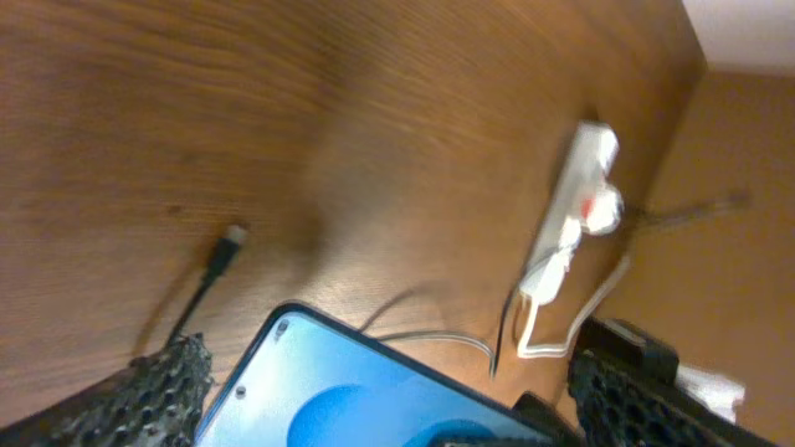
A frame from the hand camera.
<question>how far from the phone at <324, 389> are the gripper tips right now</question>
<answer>7.2 centimeters</answer>
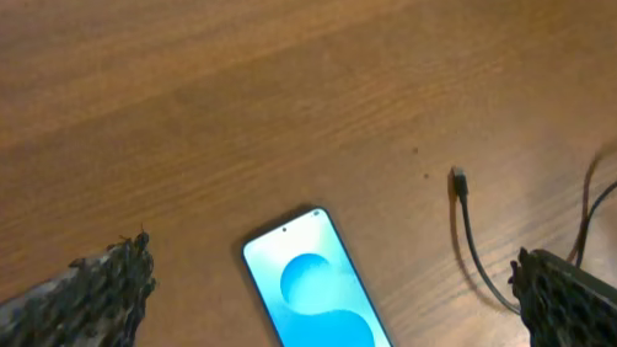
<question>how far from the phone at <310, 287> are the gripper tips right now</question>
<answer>23.1 centimeters</answer>
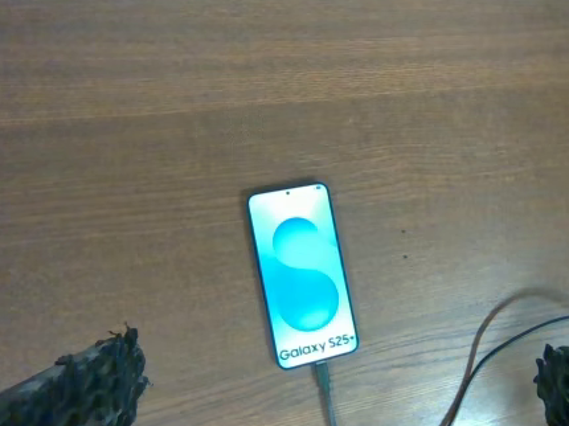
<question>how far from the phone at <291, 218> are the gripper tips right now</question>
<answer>29.6 centimeters</answer>
